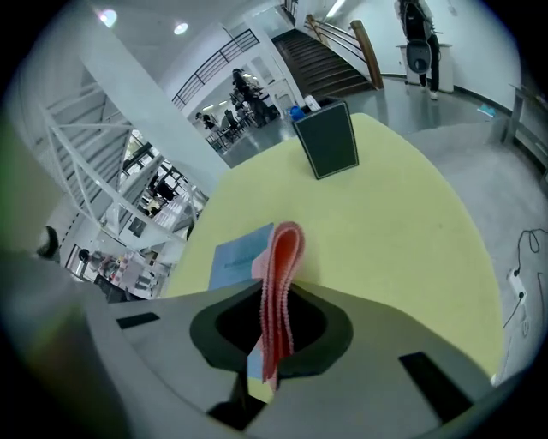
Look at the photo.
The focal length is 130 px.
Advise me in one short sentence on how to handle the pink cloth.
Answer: Grip it firmly by a bunched fold and lift it clear before moving it, so it doesn't drag or snag.
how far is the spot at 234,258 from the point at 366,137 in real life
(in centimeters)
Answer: approximately 37.0cm
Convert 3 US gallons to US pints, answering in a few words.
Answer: 24 US pints
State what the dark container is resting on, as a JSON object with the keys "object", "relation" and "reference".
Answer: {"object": "dark container", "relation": "on", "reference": "yellow tabletop"}
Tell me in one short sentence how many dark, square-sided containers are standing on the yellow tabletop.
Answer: There is one dark container on the tabletop.
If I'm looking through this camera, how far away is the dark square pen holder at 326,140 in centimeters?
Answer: approximately 17.4cm
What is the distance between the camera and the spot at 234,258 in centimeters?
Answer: approximately 21.4cm
